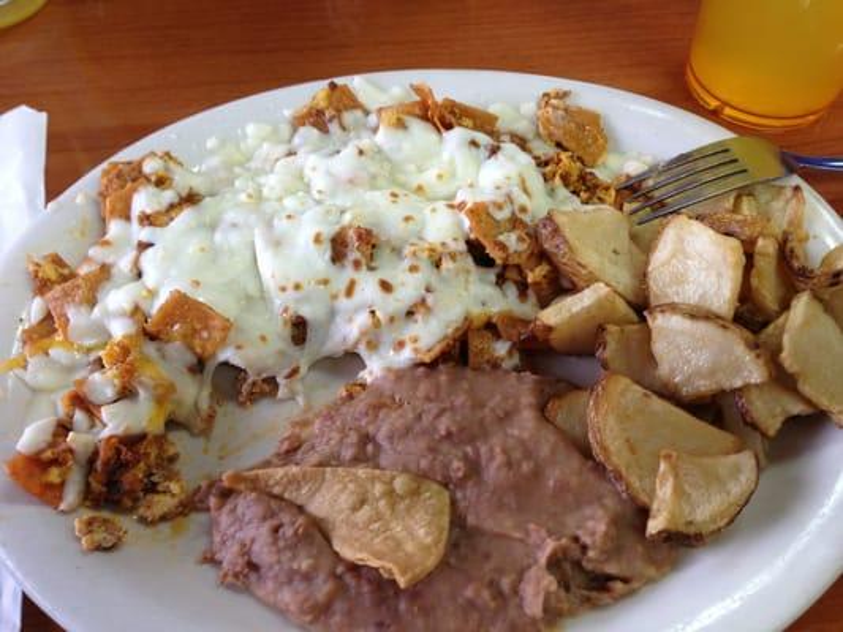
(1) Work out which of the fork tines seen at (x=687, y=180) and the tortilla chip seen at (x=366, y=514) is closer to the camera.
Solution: The tortilla chip.
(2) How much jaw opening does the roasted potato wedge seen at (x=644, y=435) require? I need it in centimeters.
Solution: Roughly 3.3 centimeters.
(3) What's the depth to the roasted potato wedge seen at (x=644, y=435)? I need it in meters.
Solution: Roughly 0.437 meters.
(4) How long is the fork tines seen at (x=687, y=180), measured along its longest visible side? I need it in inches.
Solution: Roughly 1.8 inches.
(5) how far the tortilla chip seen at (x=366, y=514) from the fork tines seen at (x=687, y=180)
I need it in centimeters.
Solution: Roughly 18.9 centimeters.
